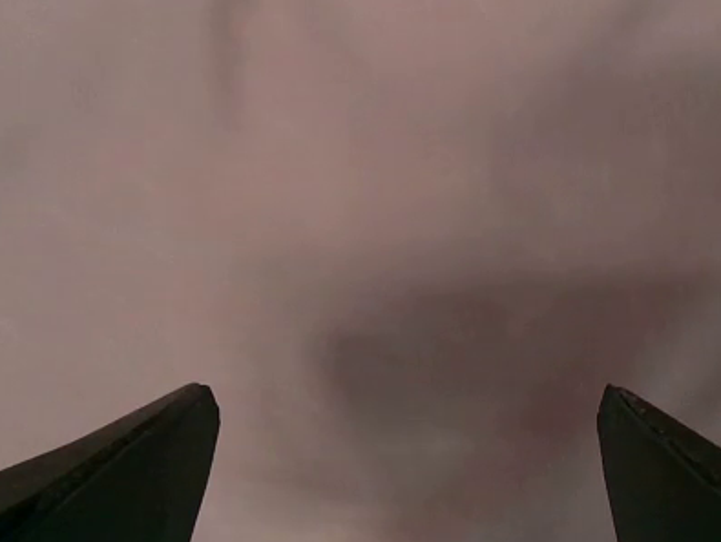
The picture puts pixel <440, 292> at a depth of 7.2 in.
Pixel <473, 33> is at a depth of 6.4 in.
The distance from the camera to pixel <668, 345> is 6.7 in.
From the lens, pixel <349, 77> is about 6.8 in away.
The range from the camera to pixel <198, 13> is 6.9 in.
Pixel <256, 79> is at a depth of 7.0 in.
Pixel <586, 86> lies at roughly 6.2 in from the camera.
